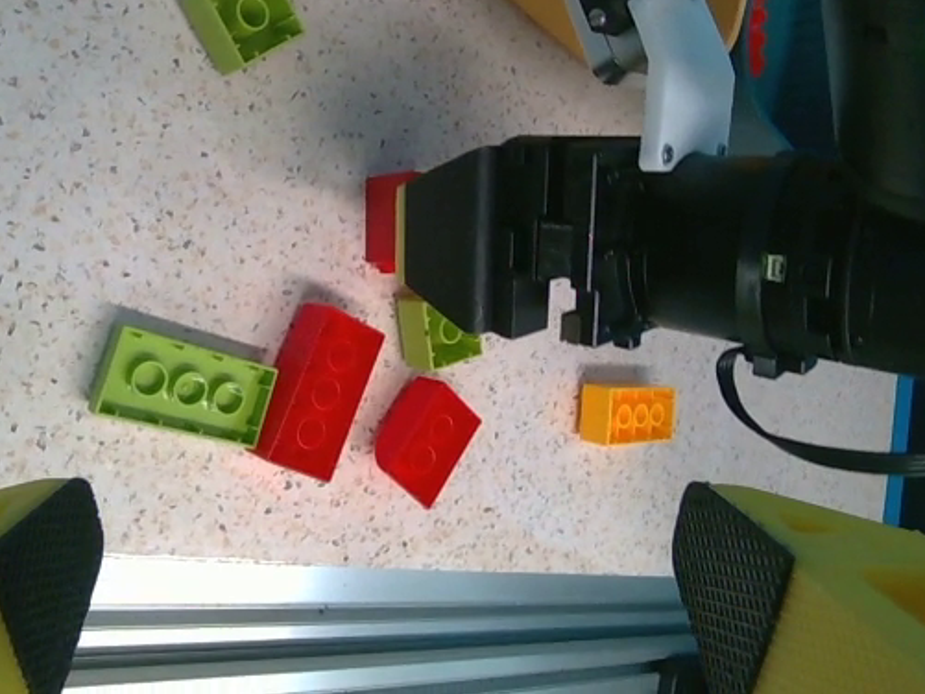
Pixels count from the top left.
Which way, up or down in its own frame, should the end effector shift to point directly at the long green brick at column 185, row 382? Move the gripper down.
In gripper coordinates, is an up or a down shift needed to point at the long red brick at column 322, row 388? It's down.
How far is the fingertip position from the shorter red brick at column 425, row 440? 22.6 centimeters away.
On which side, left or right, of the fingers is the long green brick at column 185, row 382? Should be left.
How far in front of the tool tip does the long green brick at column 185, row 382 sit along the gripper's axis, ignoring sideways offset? Still 14.4 centimeters.
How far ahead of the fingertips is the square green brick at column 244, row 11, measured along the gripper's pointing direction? 21.5 centimeters ahead.
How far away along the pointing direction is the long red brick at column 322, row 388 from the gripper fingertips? 15.9 centimeters.
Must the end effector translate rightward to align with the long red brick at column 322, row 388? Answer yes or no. no
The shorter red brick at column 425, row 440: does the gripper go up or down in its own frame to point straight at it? The gripper should go down.
